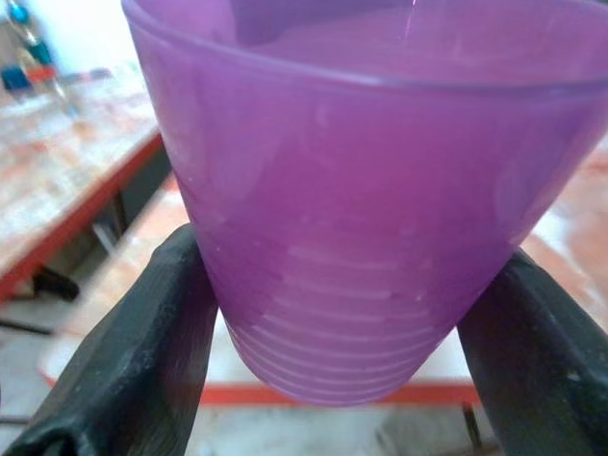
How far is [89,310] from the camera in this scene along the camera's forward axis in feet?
0.655

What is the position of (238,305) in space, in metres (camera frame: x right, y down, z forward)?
(-0.012, 0.014, 0.072)

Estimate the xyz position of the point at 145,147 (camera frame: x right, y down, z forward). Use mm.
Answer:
(-202, -103, 493)

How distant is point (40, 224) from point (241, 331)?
33.1cm

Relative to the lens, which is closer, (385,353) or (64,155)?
(385,353)

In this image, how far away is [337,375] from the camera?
0.256 feet

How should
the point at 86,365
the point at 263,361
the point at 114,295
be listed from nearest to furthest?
the point at 86,365 → the point at 263,361 → the point at 114,295

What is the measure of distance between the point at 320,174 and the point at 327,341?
0.106 ft

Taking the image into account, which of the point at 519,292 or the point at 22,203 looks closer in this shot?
the point at 519,292

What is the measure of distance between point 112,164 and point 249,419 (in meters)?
0.768

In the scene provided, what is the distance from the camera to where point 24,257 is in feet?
1.033

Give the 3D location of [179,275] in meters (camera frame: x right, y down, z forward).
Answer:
(-0.022, 0.008, 0.068)

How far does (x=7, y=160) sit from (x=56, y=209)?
0.815 feet

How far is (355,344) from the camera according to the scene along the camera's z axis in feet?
0.224

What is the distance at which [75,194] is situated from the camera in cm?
37.5

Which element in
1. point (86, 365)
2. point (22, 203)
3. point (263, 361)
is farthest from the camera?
point (22, 203)

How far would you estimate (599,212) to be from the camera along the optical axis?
215mm

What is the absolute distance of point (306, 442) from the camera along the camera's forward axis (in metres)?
0.885

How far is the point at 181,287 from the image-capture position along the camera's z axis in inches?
2.61

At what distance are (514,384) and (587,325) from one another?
0.052 ft

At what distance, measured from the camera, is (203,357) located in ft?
0.247

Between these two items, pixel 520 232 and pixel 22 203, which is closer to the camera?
pixel 520 232
